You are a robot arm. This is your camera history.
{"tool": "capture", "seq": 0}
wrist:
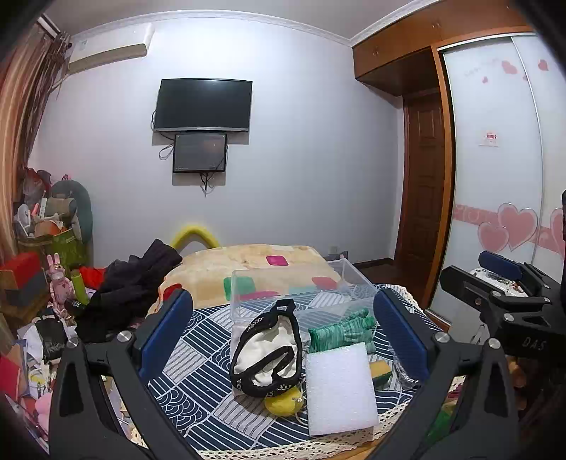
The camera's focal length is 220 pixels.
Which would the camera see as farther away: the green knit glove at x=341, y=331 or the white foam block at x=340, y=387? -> the green knit glove
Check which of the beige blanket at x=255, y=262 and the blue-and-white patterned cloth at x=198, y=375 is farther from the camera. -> the beige blanket
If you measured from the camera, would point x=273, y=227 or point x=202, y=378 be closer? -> point x=202, y=378
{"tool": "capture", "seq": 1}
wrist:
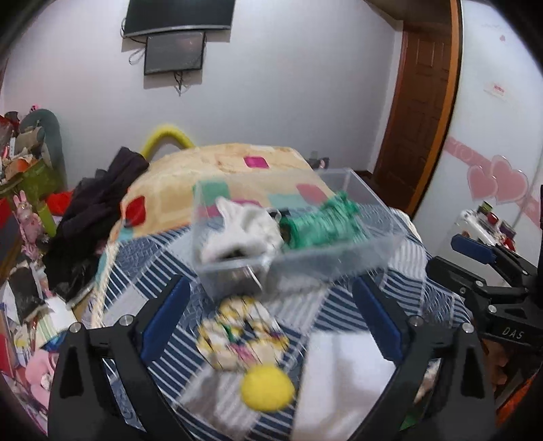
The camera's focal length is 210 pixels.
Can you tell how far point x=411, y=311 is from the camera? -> about 22.2 centimeters
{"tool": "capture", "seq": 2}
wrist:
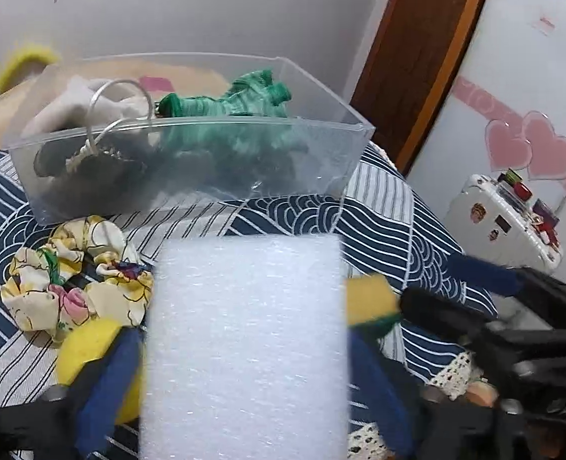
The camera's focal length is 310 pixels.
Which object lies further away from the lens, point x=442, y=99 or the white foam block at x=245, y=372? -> point x=442, y=99
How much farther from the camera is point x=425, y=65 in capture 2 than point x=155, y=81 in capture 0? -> 47.4 centimeters
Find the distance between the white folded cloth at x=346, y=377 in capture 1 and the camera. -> about 12.4 centimeters
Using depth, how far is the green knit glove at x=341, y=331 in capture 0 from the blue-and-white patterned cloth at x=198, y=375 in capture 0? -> about 23.4 centimeters
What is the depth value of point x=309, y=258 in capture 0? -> about 102.4 centimeters
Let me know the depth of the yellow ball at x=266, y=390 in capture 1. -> about 13.1 centimeters
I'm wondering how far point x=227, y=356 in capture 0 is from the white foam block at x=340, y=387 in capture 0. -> about 19.2 centimeters
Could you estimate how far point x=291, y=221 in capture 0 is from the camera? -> about 187.9 centimeters
